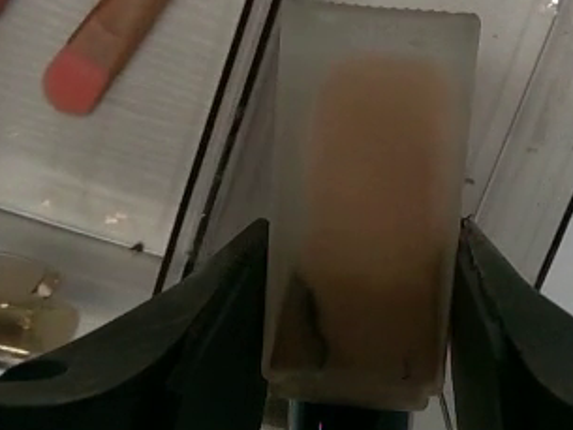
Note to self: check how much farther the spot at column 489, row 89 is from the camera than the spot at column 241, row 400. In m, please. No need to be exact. I'd say 0.10 m.
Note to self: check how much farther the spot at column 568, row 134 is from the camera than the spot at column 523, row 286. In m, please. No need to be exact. I'd say 0.07 m.
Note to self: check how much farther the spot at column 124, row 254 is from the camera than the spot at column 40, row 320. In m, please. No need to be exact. I'd say 0.03 m.
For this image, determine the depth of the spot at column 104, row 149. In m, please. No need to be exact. The camera is 0.22 m from the spot at column 104, row 149.
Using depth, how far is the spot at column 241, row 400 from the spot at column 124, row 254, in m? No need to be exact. My estimate is 0.13 m.
